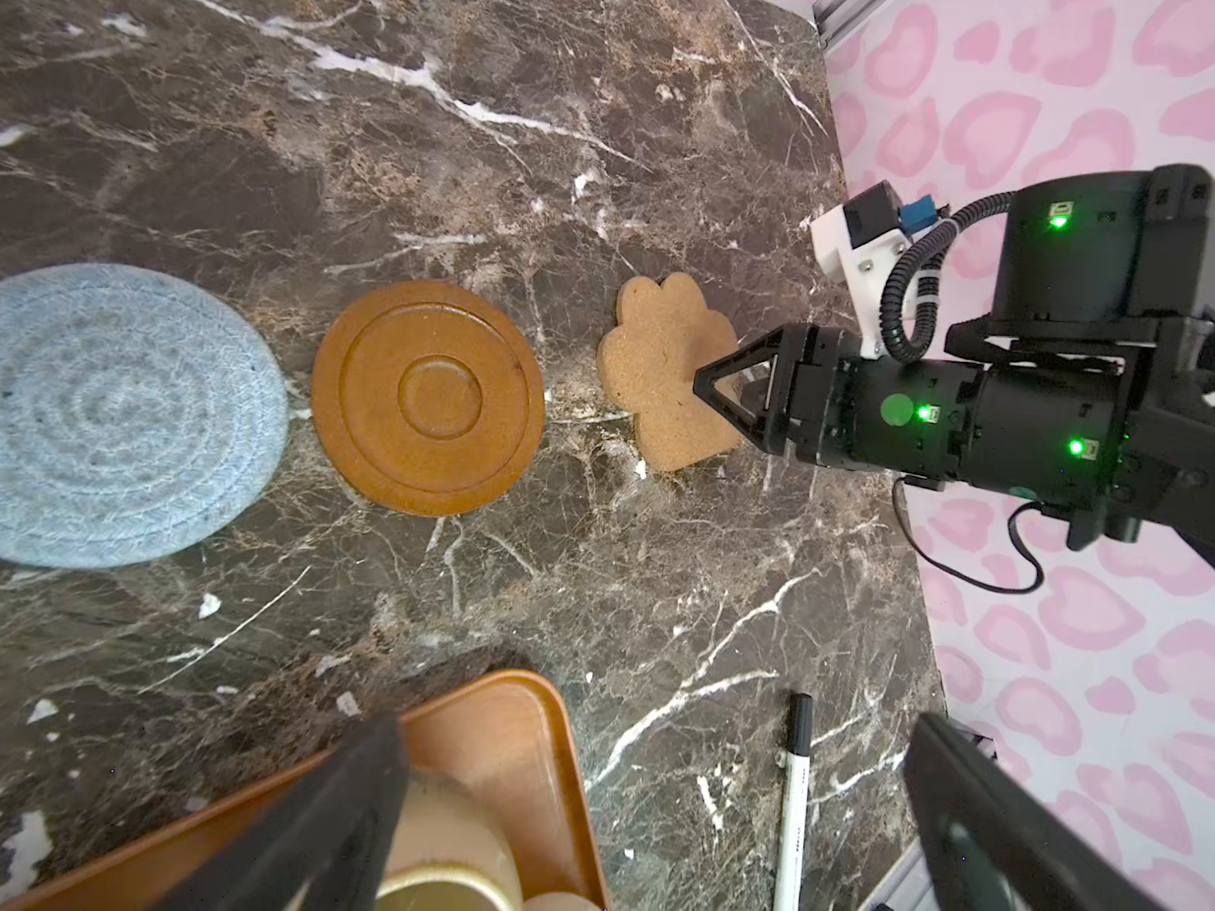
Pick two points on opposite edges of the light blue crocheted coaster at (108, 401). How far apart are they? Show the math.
Real span ≈ 10.7 cm
Opposite edges: (106, 264), (106, 566)
Span in the image = 566 − 264 = 302 px
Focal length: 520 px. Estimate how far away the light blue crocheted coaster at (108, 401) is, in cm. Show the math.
Depth = focal length × real span ÷ span in the image = 520 × 10.7 ÷ 302 = 18.4 cm
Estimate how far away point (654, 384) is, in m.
0.338
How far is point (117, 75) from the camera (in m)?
0.210
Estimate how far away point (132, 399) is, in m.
0.199
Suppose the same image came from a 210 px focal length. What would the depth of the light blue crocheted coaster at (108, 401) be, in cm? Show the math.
Depth = focal length × real span ÷ span in the image = 210 × 10.7 ÷ 302 = 7.4 cm
